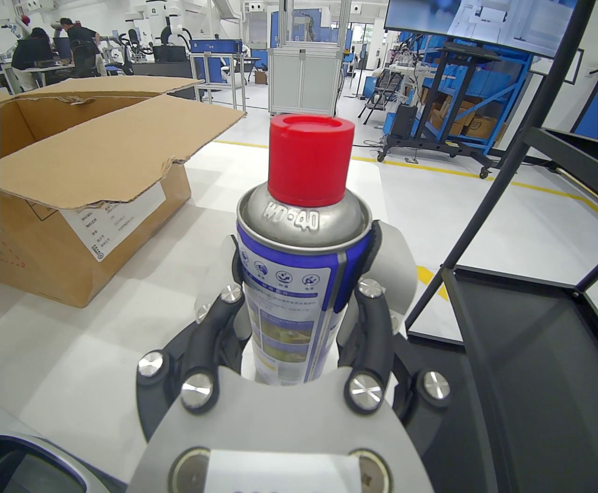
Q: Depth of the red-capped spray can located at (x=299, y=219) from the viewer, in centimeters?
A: Roughly 8.4 cm.
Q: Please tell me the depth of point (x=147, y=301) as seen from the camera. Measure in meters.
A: Estimated at 0.239 m.
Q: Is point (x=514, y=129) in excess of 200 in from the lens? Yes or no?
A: no
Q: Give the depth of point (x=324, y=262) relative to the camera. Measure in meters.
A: It's about 0.084 m away.
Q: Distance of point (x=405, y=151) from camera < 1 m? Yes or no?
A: no
